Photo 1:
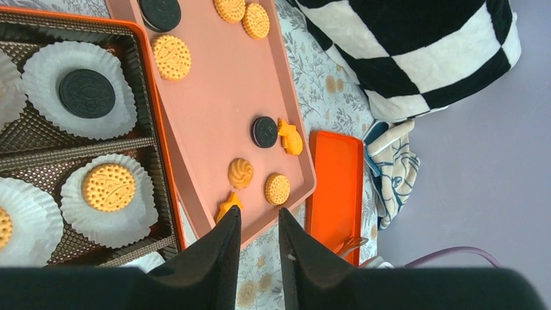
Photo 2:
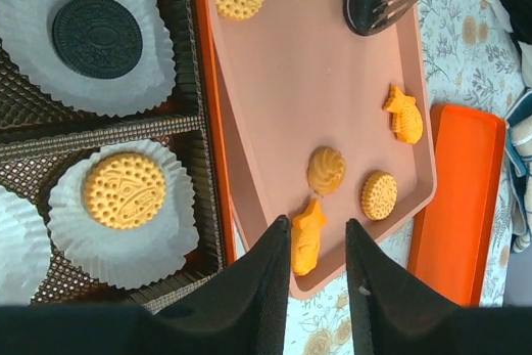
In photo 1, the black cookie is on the left.
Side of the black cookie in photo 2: right.
